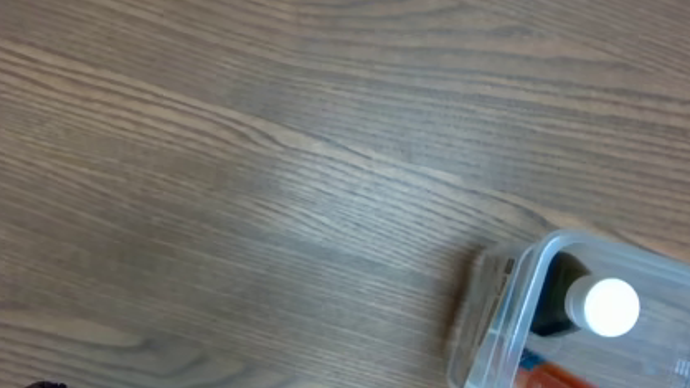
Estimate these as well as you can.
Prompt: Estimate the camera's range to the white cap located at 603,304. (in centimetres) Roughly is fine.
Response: The camera is 27 centimetres from the white cap located at 603,304.

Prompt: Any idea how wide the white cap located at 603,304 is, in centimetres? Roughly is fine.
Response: Just about 4 centimetres.

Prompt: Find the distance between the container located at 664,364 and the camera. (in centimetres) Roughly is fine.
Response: Depth: 39 centimetres.

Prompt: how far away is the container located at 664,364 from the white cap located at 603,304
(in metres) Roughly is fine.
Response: Roughly 0.18 metres.

